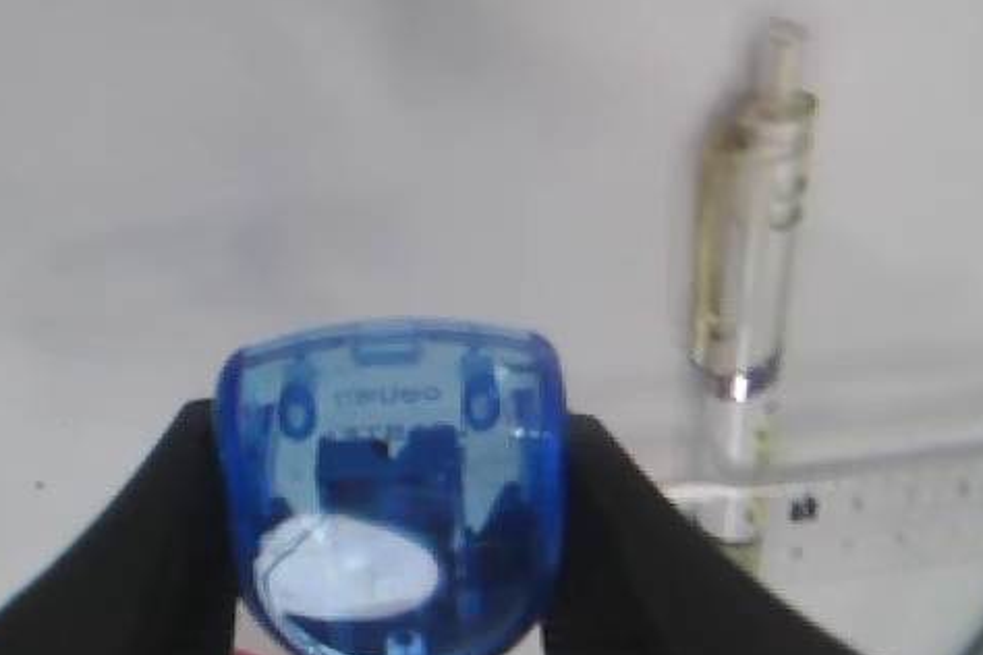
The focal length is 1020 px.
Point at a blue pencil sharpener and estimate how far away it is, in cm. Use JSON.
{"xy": [392, 450], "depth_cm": 10.0}
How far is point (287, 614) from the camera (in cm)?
10.5
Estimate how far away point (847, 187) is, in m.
0.165
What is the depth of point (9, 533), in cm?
17.9
